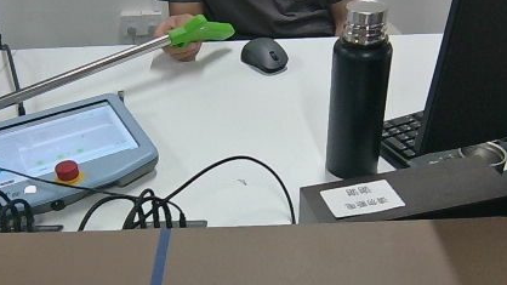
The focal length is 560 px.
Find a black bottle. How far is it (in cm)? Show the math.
Pixel: (362, 51)
Endpoints: (331, 87), (386, 90)
Size in the image = √((386 - 331)² + (90 - 87)²) = 55 px
Real size ≈ 6.6 cm
Depth = focal length · real size / size in the image = 560 · 6.6 / 55 = 67.2 cm
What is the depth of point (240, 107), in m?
0.916
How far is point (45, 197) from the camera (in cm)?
69.1
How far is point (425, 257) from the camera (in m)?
0.487
